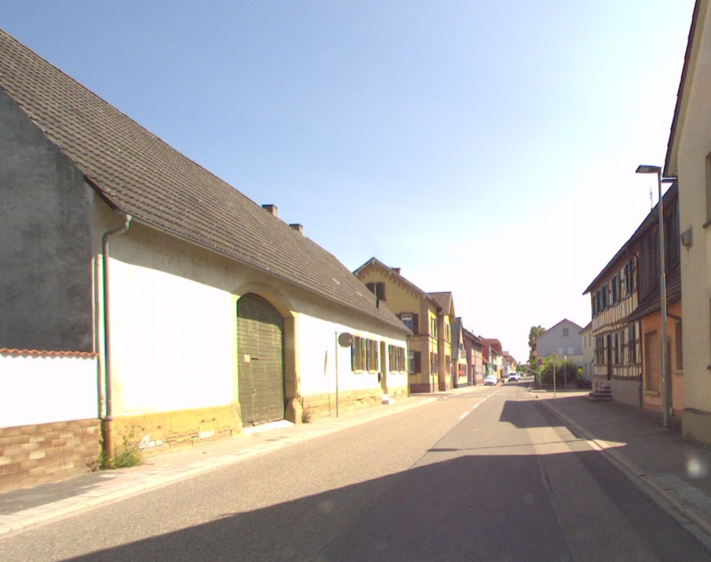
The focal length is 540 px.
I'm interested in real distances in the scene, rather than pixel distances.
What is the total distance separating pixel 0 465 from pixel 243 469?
3052 mm

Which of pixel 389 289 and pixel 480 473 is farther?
pixel 389 289

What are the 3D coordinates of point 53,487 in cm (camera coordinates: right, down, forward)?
(-412, 297, 875)

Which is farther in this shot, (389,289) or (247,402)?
(389,289)

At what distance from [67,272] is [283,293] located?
24.7ft

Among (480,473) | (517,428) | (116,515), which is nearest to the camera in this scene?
(116,515)

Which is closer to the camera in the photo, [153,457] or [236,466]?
[236,466]

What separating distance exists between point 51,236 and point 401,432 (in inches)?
320

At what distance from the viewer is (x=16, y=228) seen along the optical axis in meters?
11.3

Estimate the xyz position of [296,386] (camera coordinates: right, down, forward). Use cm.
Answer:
(-175, 342, 1833)

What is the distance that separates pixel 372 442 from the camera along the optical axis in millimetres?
12242

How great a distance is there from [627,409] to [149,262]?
15079 millimetres

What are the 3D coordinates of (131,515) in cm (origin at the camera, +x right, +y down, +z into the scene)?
(-249, 271, 681)

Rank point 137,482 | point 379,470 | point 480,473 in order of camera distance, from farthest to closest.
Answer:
point 137,482
point 379,470
point 480,473

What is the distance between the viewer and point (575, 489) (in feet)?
20.1

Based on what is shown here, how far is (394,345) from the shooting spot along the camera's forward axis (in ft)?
108

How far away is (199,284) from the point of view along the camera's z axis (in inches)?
535

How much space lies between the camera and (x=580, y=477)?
6797 mm

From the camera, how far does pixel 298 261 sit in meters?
22.8

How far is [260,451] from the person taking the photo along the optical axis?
1190cm

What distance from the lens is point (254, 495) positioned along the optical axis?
24.1 feet

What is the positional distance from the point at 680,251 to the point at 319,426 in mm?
11749

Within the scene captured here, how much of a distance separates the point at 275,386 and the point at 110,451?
7670 millimetres
